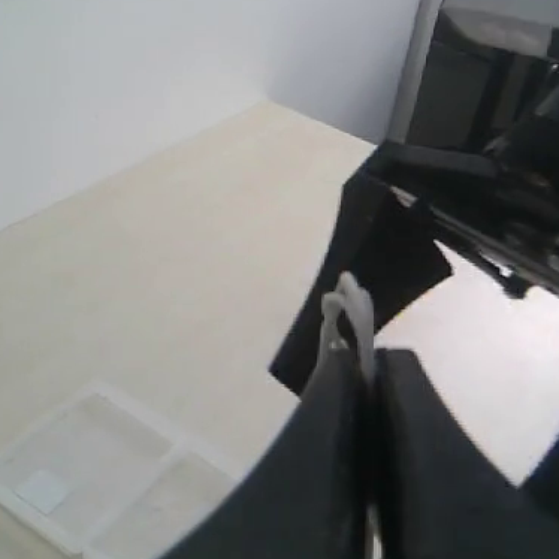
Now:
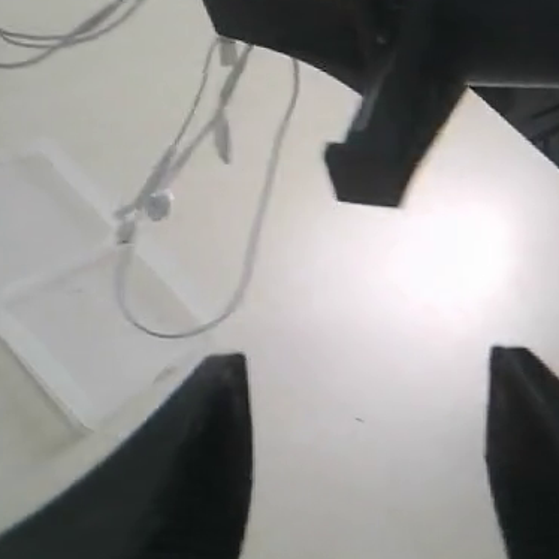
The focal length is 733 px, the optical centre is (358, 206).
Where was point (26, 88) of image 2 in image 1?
[75, 339]
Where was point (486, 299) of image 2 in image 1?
[539, 389]
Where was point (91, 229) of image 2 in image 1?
[154, 448]
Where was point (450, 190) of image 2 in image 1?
[478, 293]
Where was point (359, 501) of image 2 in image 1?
out of view
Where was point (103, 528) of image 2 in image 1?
on the gripper
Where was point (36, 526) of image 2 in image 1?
on the gripper
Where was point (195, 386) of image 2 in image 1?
on the gripper
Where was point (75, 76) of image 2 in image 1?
[114, 313]
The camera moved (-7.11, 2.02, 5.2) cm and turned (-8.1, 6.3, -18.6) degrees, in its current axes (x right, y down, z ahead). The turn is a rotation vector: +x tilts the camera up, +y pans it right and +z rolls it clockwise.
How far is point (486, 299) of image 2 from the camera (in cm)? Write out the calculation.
In image 1: (539, 389)
Lens distortion: small
Without the rotation = (539, 389) rotated by (8.1, -6.3, 18.6) degrees = (405, 314)
Parallax in x = 405 − 486 = -81 px
Pixels from centre = 405 − 358 = 47 px
Depth = (focal length × move right − pixels from centre × move ahead) / parallax = (733 × (-7.11) − 47 × 5.2) / (-81) = (-5211.63 − 244.4) / (-81) = -5456.03 / (-81) = 67.4 cm
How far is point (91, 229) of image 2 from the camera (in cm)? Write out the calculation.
In image 1: (154, 448)
Lens distortion: small
Without the rotation = (154, 448) rotated by (8.1, -6.3, 18.6) degrees = (21, 256)
Parallax in x = 21 − 91 = -70 px
Pixels from centre = 21 − 358 = -337 px
Depth = (focal length × move right − pixels from centre × move ahead) / parallax = (733 × (-7.11) − (-337) × 5.2) / (-70) = (-5211.63 − (-1752.4)) / (-70) = -3459.23 / (-70) = 49.4 cm
